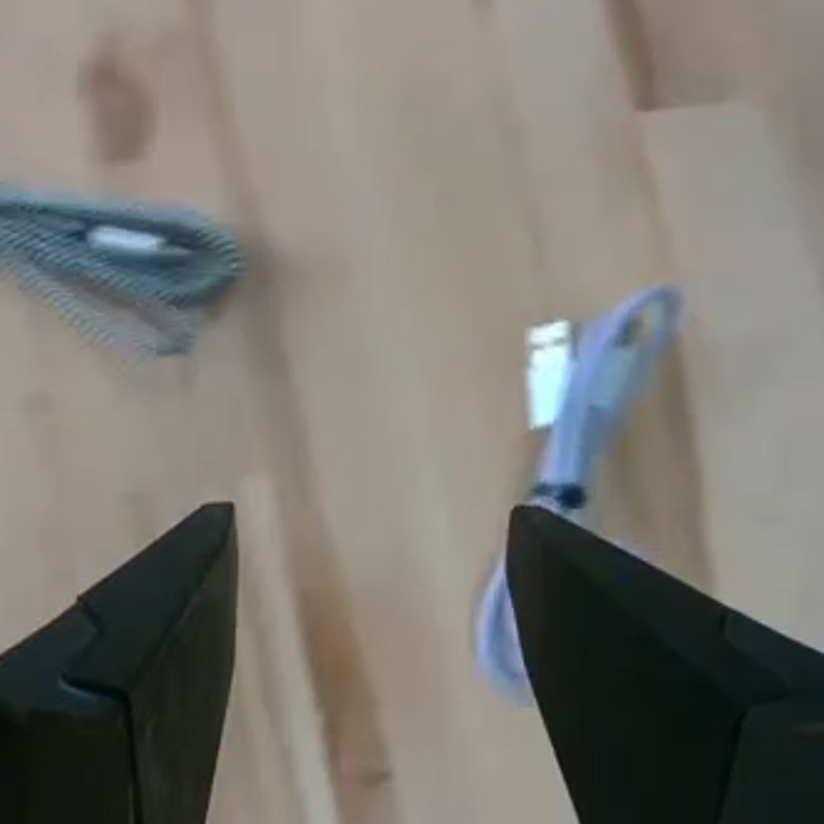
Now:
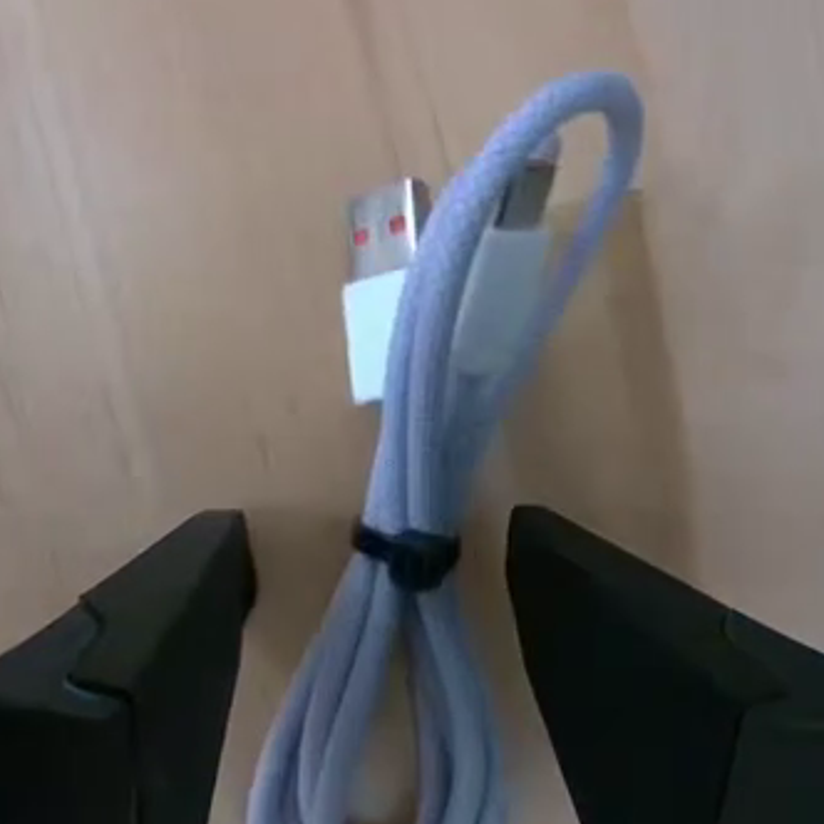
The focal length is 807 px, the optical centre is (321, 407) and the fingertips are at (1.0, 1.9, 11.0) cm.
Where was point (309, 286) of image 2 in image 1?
[502, 375]
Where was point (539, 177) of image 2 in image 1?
[636, 324]
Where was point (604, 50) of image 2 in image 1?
[656, 260]
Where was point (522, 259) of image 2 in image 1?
[623, 360]
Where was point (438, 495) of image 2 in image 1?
[579, 464]
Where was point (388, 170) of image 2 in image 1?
[544, 316]
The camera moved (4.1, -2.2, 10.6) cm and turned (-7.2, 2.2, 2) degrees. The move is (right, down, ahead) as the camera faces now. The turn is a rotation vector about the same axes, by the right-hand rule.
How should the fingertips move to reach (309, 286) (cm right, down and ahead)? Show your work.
Match in image 1: (502, 375)
Lens distortion: small
Without the rotation = (502, 375) rotated by (7.2, -2.2, -2) degrees = (469, 267)
Parallax in x = 469 − 309 = 160 px
Pixels from centre = 469 − 321 = 148 px
Depth = (focal length × move right − pixels from centre × move ahead) ÷ parallax = (807 × 4.1 − 148 × 10.6) ÷ 160 = (3308.7 − 1568.8) ÷ 160 = 1739.9 ÷ 160 = 10.9 cm
Right of the camera = (x − centre x) × depth ÷ focal length = (309 − 321) × 10.9 ÷ 807 = -0.2 cm
Down from the camera = (y − centre y) × depth ÷ focal length = (286 − 407) × 10.9 ÷ 807 = -1.6 cm
From the fingertips = (right, down, depth) − fingertips = (-0.2, -1.6, 10.9) − (1.0, 1.9, 11.0) = (-1.2, -3.5, -0.1) cm
Would closing now pinch that exact spot? no
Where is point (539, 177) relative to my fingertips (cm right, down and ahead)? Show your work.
Match in image 1: (636, 324)
Lens distortion: too large to triangulate
Depth ≈ 9.2 cm
Right of the camera = (x − centre x) × depth ÷ focal length = (539 − 321) × 9.2 ÷ 807 = 2.5 cm
Down from the camera = (y − centre y) × depth ÷ focal length = (177 − 407) × 9.2 ÷ 807 = -2.6 cm
From the fingertips = (right, down, depth) − fingertips = (2.5, -2.6, 9.2) − (1.0, 1.9, 11.0) = (1.5, -4.5, -1.8) cm
Would closing now pinch that exact spot? no
